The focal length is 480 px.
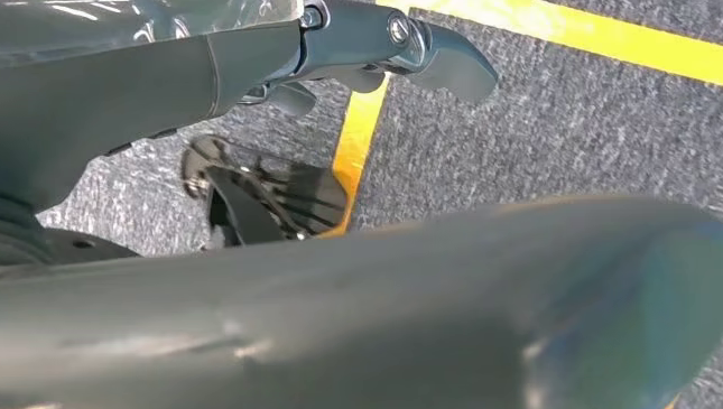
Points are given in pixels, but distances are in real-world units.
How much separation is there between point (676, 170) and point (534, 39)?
217 mm

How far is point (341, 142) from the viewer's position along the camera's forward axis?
0.585 metres

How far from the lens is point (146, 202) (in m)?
0.656

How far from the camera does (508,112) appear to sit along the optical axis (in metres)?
0.541

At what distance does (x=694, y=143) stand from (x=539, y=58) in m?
0.194

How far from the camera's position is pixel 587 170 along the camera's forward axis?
547 mm

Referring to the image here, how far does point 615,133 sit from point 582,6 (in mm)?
142

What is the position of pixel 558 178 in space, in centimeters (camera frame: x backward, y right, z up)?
(-55.4, 22.7, 2.9)

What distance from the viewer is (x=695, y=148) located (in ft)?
1.716

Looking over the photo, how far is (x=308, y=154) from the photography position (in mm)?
593

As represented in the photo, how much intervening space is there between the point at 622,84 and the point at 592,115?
0.043m

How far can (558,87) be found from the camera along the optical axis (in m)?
0.526

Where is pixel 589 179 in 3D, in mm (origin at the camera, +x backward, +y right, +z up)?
(-549, 260, 28)

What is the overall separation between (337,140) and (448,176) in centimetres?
13.9

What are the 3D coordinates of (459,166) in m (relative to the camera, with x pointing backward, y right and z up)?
(-0.567, 0.114, 0.044)

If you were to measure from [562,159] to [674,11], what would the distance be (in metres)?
0.182

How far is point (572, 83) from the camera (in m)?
0.523

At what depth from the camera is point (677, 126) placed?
0.520 m
